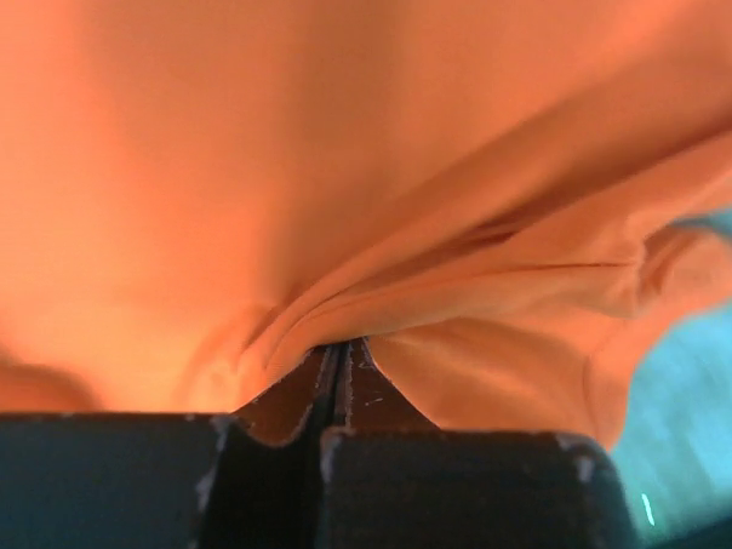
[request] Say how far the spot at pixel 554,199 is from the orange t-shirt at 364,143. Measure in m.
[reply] 0.052 m
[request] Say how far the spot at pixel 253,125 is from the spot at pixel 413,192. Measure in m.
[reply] 0.041 m
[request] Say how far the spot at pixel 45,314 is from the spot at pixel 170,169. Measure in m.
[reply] 0.064 m
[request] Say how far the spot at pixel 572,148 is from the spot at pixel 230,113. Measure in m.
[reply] 0.079 m
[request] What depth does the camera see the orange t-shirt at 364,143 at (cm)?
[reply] 11.0 cm
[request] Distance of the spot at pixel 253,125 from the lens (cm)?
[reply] 10.5 cm
